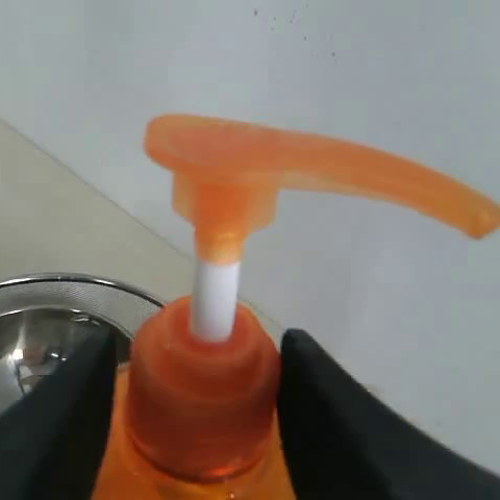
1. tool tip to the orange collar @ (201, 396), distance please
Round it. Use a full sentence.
Measured from the fingertips, the orange collar @ (201, 396) is 2 centimeters away.
